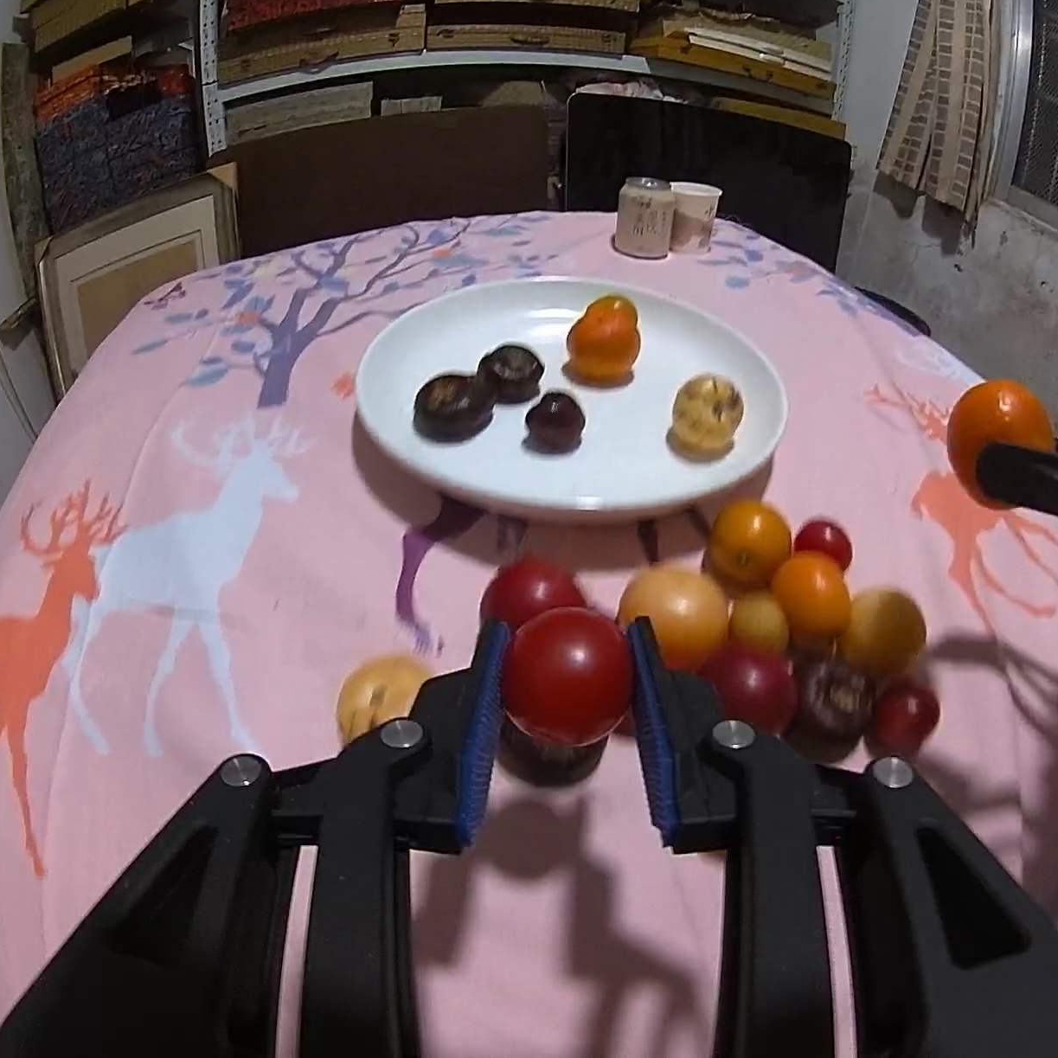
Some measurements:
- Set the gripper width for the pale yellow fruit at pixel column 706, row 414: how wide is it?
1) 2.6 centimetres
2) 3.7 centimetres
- 2)
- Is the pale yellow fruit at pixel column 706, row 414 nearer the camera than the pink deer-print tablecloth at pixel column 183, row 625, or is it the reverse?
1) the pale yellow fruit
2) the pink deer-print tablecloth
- 2)
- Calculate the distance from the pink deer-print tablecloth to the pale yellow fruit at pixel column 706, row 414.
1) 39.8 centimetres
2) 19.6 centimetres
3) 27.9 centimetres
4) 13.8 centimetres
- 3)
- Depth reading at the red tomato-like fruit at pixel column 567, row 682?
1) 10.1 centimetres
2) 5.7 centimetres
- 1)
